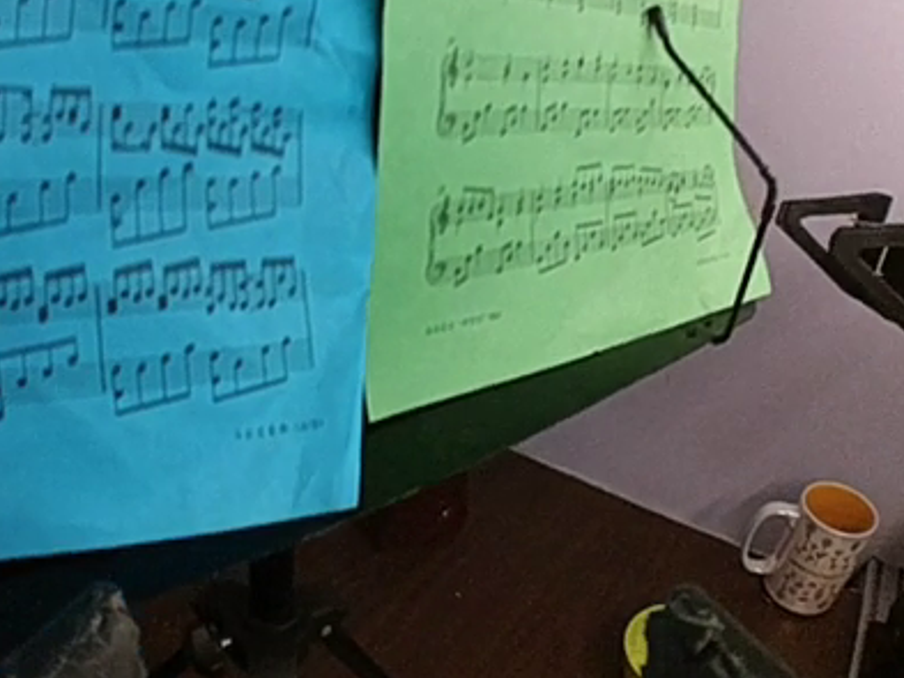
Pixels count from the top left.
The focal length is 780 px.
Advance the TCP 47 cm along its approach direction: would it remain short of the thin black page-holder rod near (654, 12)?
Options: No | Yes
No
What is the distance that the fingertips are from the stand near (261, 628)?
Options: 3.0 cm | 6.0 cm | 24.6 cm | 12.1 cm
24.6 cm
am I lined up on the green sheet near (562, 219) to within 2.8 cm
Options: Yes | No
No
The gripper needs to line up with the tripod leg near (343, 646); what side-to-side move does that take?
Options: right by 2.4 cm | left by 2.4 cm
left by 2.4 cm
lateral delta fingertips to the thin black page-holder rod near (654, 12)
Options: right by 9.8 cm | left by 9.8 cm
right by 9.8 cm
So how far away from us is the green sheet in this picture?
Options: 26.0 cm | 15.1 cm
26.0 cm
